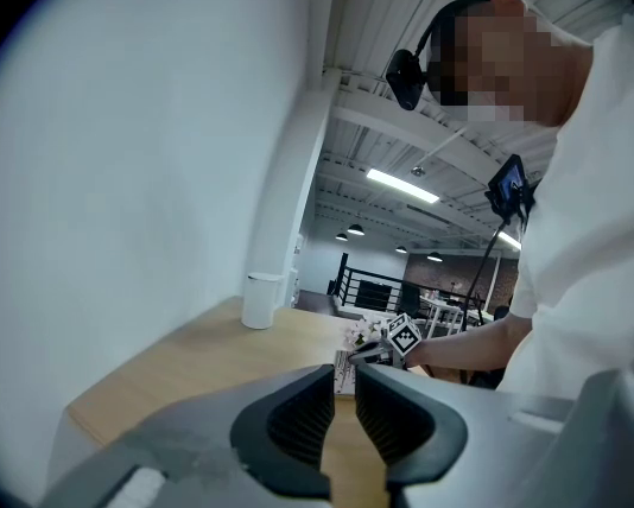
<question>Next: depth of the spot at (325, 278) minus depth of the spot at (265, 364). Give it in metres. Answer in JSON.</question>
<answer>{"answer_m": 3.84}</answer>
<question>The spot at (253, 235) farther than the spot at (192, 135) by, in metres? Answer in JSON.</question>
<answer>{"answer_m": 0.81}</answer>
<question>Going by depth from the camera, is the spot at (287, 290) the nearer one relative to the spot at (369, 196)? Answer in JSON.</question>
<answer>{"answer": true}</answer>
<question>How far is the spot at (258, 317) from where the picture was taken, in metres? Answer in JSON.</question>
<answer>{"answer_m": 0.73}</answer>
<question>What's the length of the vector from the spot at (258, 317) to the spot at (287, 290), in metres? Answer in JSON.</question>
<answer>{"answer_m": 1.34}</answer>
<question>Now find how far the spot at (369, 196) is from the spot at (325, 278). Give it in metres. Answer in JSON.</question>
<answer>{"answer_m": 2.19}</answer>
